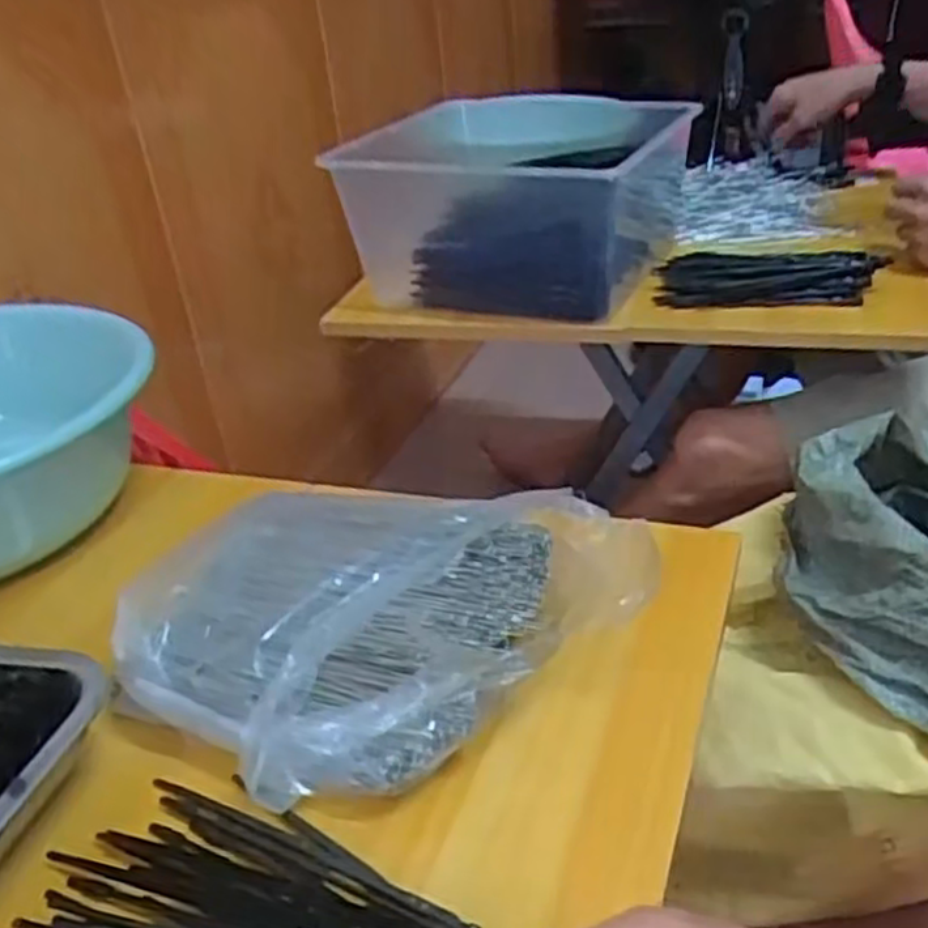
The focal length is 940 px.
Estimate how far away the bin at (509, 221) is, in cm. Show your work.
Endpoints: (316, 162), (682, 189)
True span ≈ 34.8 cm
Apparent span = √((682 − 316)² + (189 − 162)²) = 367 px
Depth = focal length × true span / apparent span = 940 × 34.8 / 367 = 89.1 cm
